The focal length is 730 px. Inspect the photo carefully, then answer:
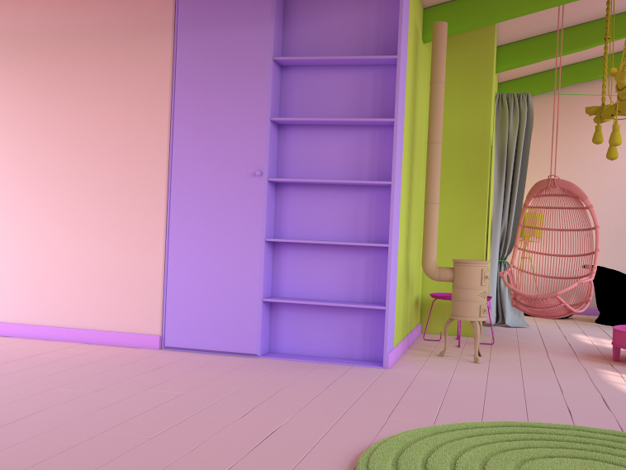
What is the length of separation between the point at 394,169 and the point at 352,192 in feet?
1.51

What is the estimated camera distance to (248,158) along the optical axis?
18.8 ft

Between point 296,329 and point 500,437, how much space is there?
103 inches

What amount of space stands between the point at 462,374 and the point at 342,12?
296 centimetres

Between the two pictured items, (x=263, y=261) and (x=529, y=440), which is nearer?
(x=529, y=440)

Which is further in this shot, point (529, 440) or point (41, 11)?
point (41, 11)

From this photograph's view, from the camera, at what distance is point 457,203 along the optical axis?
7.50m

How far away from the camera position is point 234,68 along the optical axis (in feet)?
18.9

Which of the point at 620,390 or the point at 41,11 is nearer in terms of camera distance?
the point at 620,390

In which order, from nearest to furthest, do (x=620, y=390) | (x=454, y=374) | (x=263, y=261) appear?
(x=620, y=390) < (x=454, y=374) < (x=263, y=261)

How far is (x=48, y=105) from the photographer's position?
20.4 ft

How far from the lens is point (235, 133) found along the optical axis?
5.77 meters

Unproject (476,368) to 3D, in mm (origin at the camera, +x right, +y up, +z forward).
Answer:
(1266, -1038, 5642)

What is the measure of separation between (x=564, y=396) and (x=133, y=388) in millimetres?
2767

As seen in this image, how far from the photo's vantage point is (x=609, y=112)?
647 centimetres

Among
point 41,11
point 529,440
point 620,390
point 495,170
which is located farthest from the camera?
point 495,170

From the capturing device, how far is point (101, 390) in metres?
4.42

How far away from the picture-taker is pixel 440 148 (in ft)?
20.2

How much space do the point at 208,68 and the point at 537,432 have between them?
3733mm

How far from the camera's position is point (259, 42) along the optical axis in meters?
5.72

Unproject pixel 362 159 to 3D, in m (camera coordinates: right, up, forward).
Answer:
(0.39, 0.59, 5.77)

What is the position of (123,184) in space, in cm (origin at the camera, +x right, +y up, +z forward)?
(-155, 41, 603)

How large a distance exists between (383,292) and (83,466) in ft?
10.2
